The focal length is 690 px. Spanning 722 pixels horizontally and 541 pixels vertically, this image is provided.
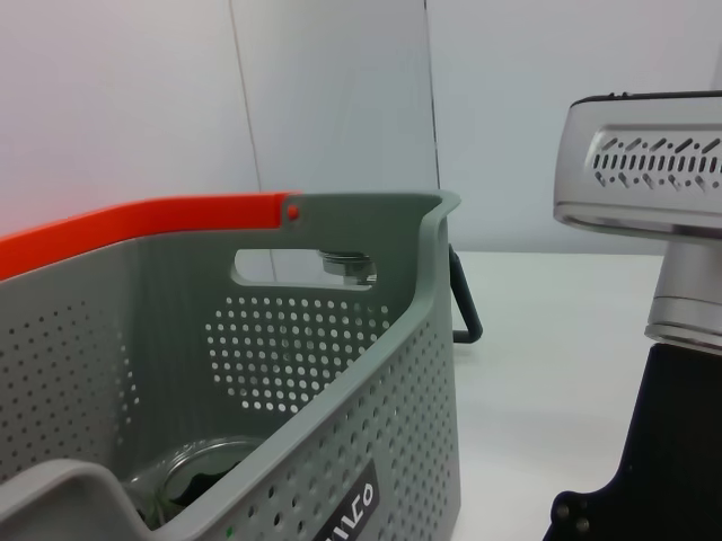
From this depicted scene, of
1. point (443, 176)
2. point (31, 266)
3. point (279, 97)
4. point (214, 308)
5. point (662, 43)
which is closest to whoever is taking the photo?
point (31, 266)

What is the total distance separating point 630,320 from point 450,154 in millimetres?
378

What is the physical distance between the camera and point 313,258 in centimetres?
72.3

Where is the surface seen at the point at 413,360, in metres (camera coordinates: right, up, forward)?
(0.028, -0.040, 0.318)

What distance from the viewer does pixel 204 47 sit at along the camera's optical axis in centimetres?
56.0

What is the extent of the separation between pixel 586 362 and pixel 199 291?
331 millimetres

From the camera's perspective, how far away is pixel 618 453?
45.7 cm

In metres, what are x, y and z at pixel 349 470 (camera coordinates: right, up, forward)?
(-0.001, -0.074, 0.259)

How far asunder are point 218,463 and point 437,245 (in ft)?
0.844

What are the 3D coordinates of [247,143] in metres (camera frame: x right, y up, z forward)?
(-0.094, 0.117, 0.613)

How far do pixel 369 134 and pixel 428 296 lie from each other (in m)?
0.512

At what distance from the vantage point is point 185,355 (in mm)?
501

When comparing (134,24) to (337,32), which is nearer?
(134,24)

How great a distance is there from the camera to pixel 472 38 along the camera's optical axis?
890mm

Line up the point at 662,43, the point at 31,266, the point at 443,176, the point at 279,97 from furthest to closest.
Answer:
the point at 443,176 → the point at 662,43 → the point at 279,97 → the point at 31,266

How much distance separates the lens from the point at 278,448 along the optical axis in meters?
0.211

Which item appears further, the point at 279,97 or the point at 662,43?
the point at 662,43

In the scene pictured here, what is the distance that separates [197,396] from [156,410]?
0.101 ft

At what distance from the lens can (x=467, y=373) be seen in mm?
594

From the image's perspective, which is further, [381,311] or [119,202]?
[119,202]

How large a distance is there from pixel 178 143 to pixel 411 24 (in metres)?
0.455

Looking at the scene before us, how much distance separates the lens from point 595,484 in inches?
16.92

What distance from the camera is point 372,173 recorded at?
815 mm
